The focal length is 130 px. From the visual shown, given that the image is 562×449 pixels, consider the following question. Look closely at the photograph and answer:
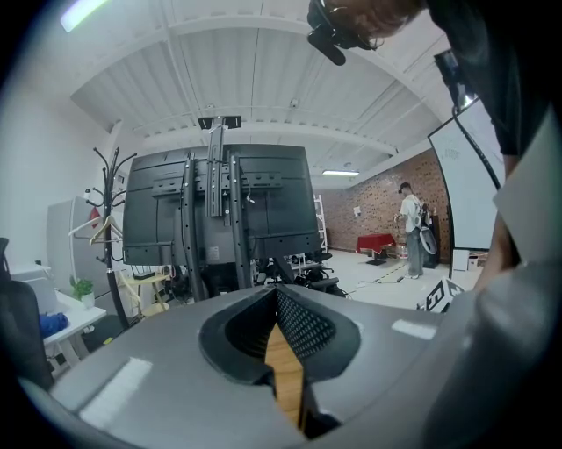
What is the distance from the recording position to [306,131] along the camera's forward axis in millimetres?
1876

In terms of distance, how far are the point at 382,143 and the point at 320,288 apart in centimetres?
330.8

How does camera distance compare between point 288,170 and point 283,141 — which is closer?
point 288,170

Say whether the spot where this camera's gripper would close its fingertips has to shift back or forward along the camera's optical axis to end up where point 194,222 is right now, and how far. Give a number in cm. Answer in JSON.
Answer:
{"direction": "forward", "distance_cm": 37.2}

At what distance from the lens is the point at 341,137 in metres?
2.003

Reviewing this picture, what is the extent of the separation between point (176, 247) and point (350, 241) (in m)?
4.670

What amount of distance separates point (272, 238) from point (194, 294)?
41.5 centimetres

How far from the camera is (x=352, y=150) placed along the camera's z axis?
2.549 m

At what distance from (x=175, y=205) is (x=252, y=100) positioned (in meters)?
1.701

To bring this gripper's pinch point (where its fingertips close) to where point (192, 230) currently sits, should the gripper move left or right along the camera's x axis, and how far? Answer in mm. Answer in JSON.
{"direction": "left", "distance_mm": 338}

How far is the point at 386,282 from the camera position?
5.366 feet

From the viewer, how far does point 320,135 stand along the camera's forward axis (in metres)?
1.943

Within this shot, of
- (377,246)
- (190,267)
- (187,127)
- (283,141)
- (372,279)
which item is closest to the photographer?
(190,267)

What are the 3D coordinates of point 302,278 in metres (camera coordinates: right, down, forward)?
(0.248, 0.555, 1.220)

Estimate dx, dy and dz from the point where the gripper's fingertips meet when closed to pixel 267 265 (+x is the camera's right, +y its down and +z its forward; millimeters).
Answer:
(-157, 620, 1869)

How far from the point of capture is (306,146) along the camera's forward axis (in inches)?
97.18

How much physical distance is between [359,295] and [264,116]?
292.3 centimetres

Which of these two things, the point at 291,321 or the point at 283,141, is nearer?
the point at 291,321

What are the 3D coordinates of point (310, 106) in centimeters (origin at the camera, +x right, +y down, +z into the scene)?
(47.4, -164.3, 149.6)

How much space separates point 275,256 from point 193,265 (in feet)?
1.160

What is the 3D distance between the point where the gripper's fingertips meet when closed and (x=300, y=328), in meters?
0.041

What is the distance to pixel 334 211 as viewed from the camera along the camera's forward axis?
4694 mm

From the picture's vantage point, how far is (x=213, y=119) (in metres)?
0.560

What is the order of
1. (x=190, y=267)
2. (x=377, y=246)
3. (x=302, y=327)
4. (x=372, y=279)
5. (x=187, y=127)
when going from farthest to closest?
1. (x=377, y=246)
2. (x=372, y=279)
3. (x=187, y=127)
4. (x=190, y=267)
5. (x=302, y=327)

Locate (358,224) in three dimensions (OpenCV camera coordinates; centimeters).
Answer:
(259.1, 7.2, 381.0)

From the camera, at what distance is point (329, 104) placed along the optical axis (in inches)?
56.71

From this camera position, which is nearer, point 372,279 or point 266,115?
point 266,115
